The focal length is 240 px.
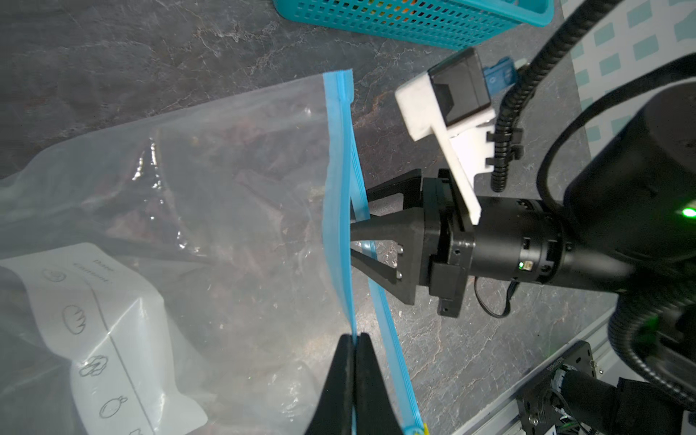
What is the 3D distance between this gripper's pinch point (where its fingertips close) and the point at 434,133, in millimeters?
118

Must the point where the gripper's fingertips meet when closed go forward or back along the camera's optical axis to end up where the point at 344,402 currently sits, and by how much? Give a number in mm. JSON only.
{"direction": "back", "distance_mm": 30}

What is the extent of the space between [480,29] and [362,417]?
0.40 m

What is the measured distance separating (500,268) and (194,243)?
0.24m

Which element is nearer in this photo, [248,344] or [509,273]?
[509,273]

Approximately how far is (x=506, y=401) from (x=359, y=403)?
42.1cm

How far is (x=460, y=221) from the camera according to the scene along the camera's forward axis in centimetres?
14.9

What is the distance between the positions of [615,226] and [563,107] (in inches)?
20.37

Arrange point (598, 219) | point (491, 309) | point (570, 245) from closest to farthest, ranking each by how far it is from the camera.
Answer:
1. point (598, 219)
2. point (570, 245)
3. point (491, 309)

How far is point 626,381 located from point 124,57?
0.66 metres

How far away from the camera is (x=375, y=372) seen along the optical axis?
7.4cm

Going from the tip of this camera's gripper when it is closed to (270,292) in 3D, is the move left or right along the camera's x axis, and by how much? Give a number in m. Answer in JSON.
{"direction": "left", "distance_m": 0.077}

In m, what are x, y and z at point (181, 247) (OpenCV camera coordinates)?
(-0.146, 0.030, 0.208)

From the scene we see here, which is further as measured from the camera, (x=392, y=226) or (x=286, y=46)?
(x=286, y=46)

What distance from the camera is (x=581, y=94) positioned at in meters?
0.53

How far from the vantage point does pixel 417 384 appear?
29.5cm

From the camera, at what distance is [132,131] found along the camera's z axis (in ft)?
0.67

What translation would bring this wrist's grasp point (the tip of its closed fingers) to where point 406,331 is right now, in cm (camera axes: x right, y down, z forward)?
(6.6, 8.7, 20.1)

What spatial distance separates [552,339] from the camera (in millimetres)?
408

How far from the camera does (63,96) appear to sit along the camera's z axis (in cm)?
18.9

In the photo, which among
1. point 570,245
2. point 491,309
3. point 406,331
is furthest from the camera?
point 491,309

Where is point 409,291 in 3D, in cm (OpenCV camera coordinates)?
(3.8, 5.2, 16.5)

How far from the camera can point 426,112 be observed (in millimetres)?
140

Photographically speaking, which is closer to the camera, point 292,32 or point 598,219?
point 598,219

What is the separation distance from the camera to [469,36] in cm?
32.9

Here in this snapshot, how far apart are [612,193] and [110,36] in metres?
0.36

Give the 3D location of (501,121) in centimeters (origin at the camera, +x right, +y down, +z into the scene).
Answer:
(8.9, -4.9, 14.5)
